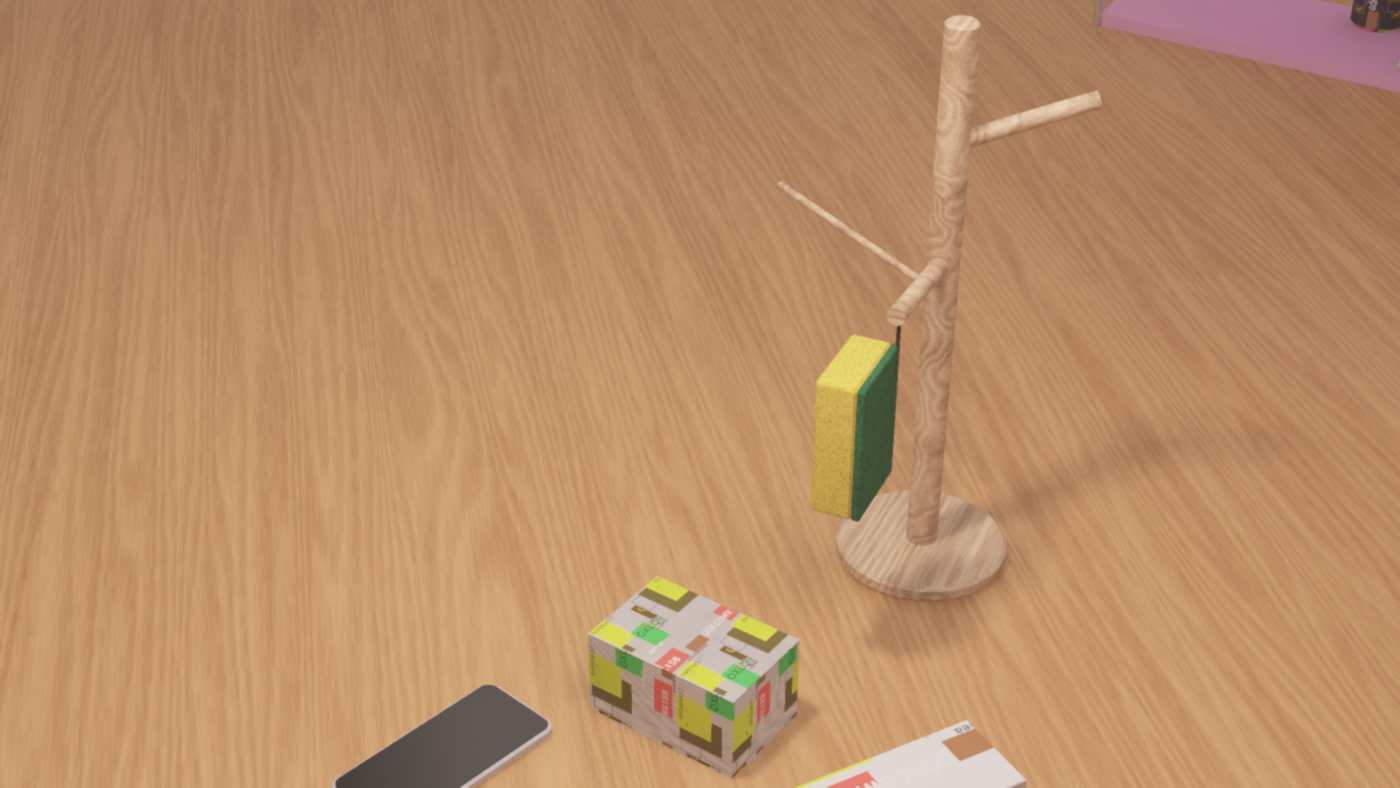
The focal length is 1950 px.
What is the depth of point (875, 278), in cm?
193.8
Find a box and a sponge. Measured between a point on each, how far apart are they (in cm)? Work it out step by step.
Box: pixel (694, 675), depth ≈ 131.9 cm
Sponge: pixel (854, 427), depth ≈ 131.3 cm
Offset across the image ≈ 19.9 cm
Depth offset = 131.9 - 131.3 = 0.6 cm
Total distance = √(offset across the image² + depth offset²) = √(19.9² + 0.6²) = 19.9 cm
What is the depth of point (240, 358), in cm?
180.3
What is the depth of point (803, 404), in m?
1.74
